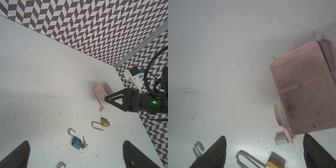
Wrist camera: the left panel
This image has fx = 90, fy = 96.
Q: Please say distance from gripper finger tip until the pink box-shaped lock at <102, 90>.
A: 33.8 cm
